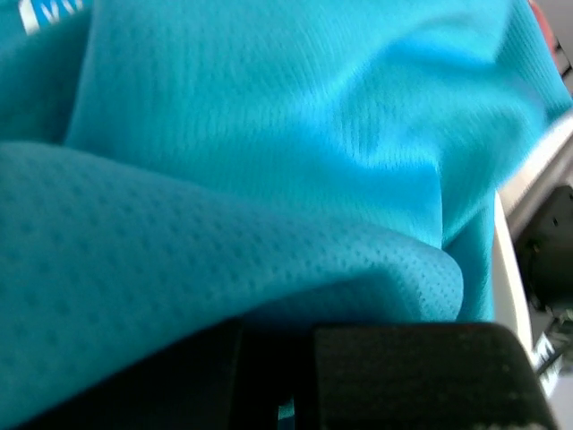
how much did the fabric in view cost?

i can't tell its price from a photo.

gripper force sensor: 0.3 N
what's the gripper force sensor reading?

0.3 N

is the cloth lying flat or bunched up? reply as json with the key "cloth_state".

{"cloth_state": "bunched up"}

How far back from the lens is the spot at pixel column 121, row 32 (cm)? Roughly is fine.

~7 cm

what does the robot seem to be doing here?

handling a piece of cloth

